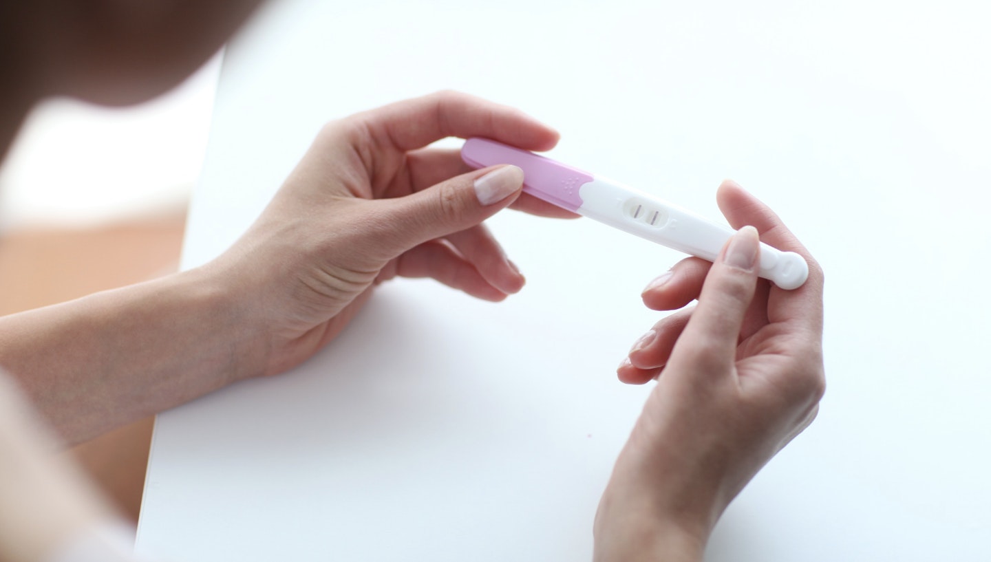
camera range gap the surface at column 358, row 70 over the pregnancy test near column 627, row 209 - 11.3 cm.
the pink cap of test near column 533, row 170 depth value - 35.7 cm.
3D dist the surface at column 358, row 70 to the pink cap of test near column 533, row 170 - 13.9 cm.
